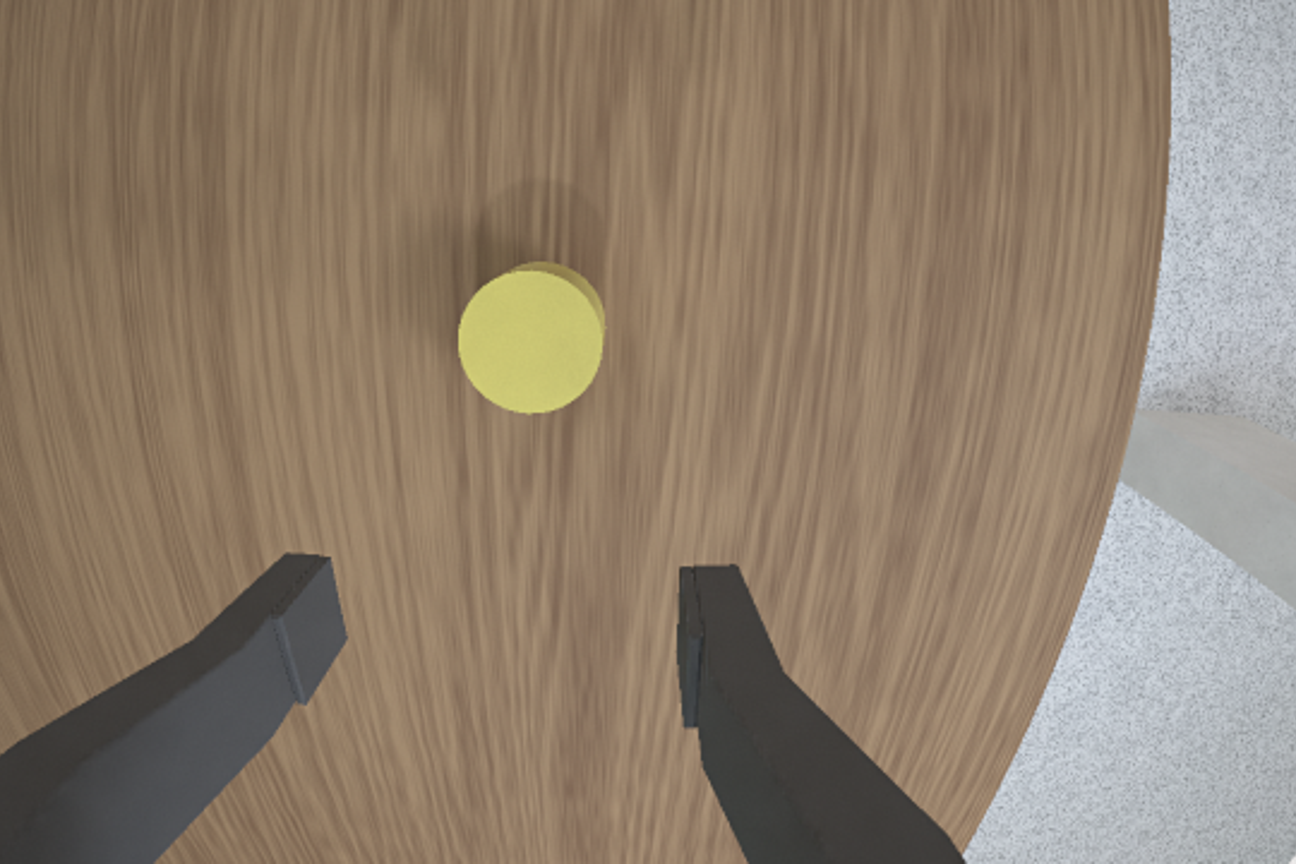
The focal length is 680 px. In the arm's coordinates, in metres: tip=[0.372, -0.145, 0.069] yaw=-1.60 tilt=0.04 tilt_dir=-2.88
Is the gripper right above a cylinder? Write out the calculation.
Cylinder: at (534, 337)
Going straight down, the gripper lands at: (561, 403)
Error right in the picture ≈ -0.005 m
Error up in the picture ≈ 0.029 m
Picture right, in the arm's axes = (cos(yaw), sin(yaw)) = (cos(-1.60), sin(-1.60)) = (-0.029, -1.000)
Picture up, in the arm's axes = (-sin(yaw), cos(yaw)) = (1.000, -0.029)
Move = error right × picture right + error up × picture up = -0.005 × (-0.029, -1.000) + 0.029 × (1.000, -0.029) = (0.029, 0.004) m
Goal = tip + move = (0.372, -0.145) + (0.029, 0.004) = (0.401, -0.141) m
Length of the move = √(0.029² + 0.004²) = 0.029 m
Lined up (within 0.02 m)? 0.029 ≥ 0.02, so no
